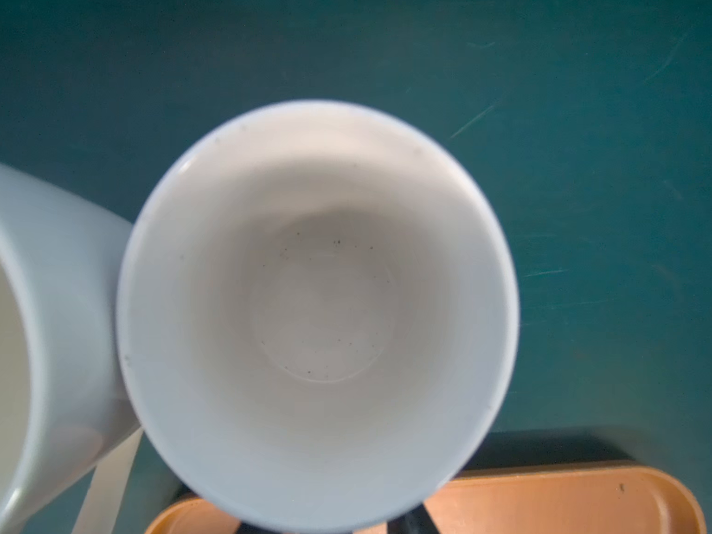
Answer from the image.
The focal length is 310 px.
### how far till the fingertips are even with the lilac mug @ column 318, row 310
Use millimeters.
55 mm

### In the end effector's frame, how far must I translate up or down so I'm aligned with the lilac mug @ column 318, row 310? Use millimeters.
23 mm up

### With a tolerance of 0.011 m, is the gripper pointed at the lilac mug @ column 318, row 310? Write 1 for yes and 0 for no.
0

